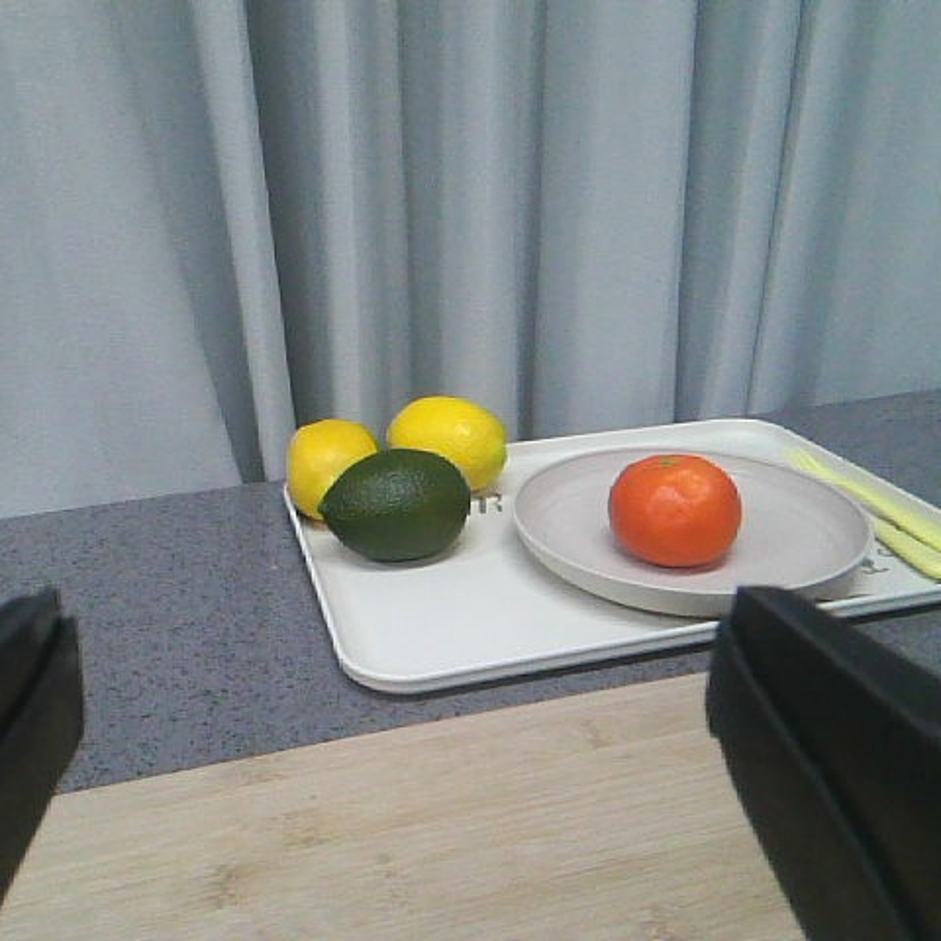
> In which direction and by how much should the end effector translate sideways to align with the wooden cutting board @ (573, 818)?
(1) right: 67 millimeters (2) left: 67 millimeters
(1) right: 67 millimeters
> How much more forward travel do the fingers need to be level with the wooden cutting board?
(1) 42 millimeters (2) 179 millimeters (3) 86 millimeters (4) 20 millimeters
(2) 179 millimeters
